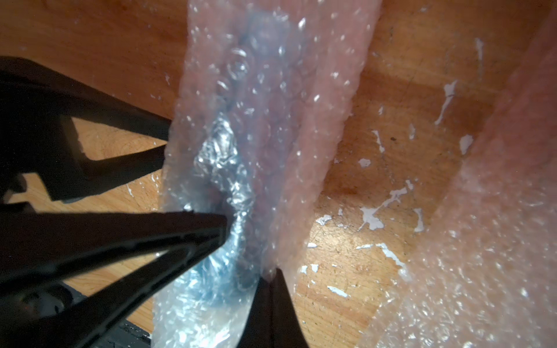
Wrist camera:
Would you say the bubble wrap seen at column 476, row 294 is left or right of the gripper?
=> right
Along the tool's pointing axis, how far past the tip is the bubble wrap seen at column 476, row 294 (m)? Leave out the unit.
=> 0.013
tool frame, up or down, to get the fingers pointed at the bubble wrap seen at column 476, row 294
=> down
